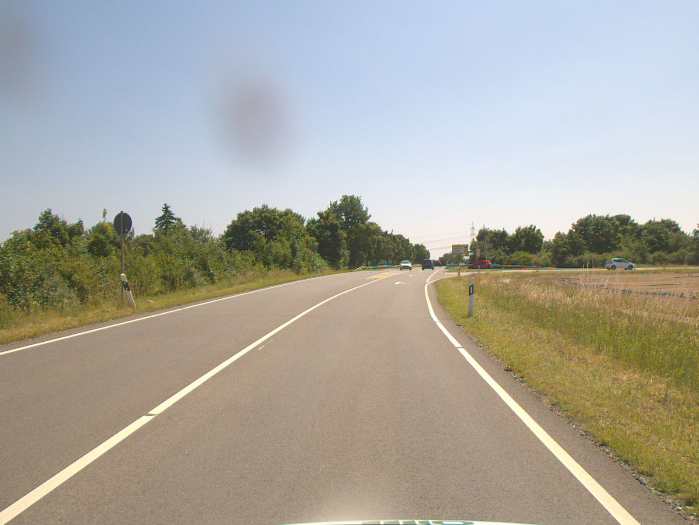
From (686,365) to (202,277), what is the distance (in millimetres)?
33719

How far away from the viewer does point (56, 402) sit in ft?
24.9

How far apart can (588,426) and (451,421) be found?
1329 mm

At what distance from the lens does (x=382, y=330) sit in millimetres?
15372

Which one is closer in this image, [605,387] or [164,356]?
[605,387]

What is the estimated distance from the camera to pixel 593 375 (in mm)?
9571

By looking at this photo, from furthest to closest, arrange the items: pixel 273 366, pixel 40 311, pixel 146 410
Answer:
pixel 40 311, pixel 273 366, pixel 146 410

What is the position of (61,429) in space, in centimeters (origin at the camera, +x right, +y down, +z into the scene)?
(-259, 143, 647)

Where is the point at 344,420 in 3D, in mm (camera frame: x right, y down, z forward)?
(-50, 1437, 6762)

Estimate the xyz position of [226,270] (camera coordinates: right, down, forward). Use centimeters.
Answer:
(-823, 51, 4770)

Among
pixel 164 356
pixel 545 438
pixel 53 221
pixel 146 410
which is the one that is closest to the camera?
pixel 545 438

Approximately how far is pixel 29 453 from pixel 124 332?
914 centimetres

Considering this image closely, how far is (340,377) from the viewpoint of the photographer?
364 inches

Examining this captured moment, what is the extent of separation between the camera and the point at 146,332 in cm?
1471

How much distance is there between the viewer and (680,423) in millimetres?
6849

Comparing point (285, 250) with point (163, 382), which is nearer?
point (163, 382)

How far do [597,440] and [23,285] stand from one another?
1763 centimetres

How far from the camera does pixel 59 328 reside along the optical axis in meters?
15.4

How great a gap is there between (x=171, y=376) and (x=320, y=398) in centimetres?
240

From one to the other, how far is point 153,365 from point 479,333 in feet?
23.5

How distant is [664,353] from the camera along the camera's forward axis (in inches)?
397

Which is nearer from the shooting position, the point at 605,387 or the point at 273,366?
the point at 605,387

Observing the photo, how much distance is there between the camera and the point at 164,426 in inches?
255
